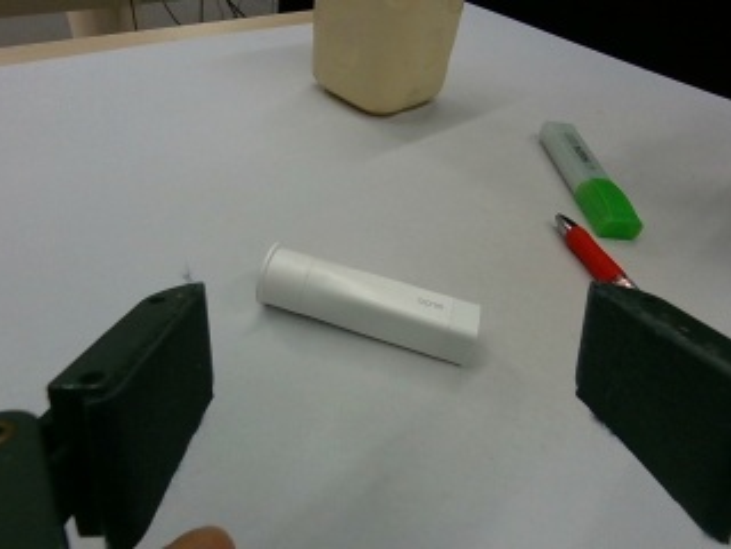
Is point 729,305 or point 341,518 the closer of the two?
point 341,518

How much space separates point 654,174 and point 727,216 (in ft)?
0.173

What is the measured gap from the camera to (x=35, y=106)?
31.5cm

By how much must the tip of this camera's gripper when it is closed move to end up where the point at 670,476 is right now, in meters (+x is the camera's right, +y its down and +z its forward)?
(0.039, 0.023, -0.038)

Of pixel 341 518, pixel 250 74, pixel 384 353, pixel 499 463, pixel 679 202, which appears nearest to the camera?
pixel 341 518

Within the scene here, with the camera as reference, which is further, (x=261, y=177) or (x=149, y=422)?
(x=261, y=177)

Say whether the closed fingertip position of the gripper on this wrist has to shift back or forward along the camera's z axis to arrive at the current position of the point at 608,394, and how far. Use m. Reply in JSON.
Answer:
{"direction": "back", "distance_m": 0.027}

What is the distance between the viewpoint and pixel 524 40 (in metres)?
0.559

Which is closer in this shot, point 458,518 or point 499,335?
point 458,518

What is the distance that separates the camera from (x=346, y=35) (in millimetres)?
331

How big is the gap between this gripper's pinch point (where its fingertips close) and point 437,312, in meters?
0.084

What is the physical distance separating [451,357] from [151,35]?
0.465m

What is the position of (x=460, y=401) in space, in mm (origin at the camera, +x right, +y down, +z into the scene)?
(36, 48, 190)

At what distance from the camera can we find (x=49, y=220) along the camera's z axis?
236mm

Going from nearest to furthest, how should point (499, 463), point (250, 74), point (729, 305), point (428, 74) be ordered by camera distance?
point (499, 463)
point (729, 305)
point (428, 74)
point (250, 74)

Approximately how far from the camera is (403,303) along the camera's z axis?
196mm

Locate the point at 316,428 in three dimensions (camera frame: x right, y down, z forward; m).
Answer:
(-0.017, 0.054, 0.173)

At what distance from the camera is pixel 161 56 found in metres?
0.401

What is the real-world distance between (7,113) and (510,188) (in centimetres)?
31.8

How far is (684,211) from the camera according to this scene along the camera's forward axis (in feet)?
1.043

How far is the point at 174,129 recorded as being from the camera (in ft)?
1.031

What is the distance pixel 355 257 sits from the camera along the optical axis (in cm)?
24.5

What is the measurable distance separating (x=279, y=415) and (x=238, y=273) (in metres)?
0.076

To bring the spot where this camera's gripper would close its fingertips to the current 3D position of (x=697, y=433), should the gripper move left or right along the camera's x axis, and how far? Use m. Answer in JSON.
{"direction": "right", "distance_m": 0.040}

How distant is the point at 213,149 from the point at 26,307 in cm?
14.5

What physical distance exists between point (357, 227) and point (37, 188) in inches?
6.58

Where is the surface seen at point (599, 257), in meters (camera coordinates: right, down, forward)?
(0.119, -0.009, 0.253)
